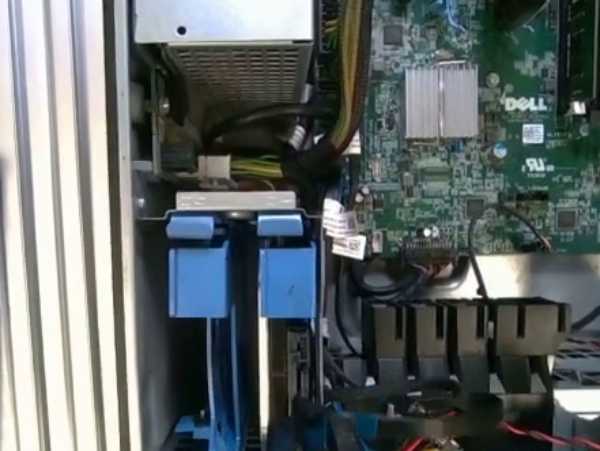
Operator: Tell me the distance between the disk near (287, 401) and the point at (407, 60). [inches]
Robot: 9.0 inches
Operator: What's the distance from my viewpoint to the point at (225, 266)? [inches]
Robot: 7.9 inches
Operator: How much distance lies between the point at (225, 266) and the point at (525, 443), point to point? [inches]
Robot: 6.9 inches
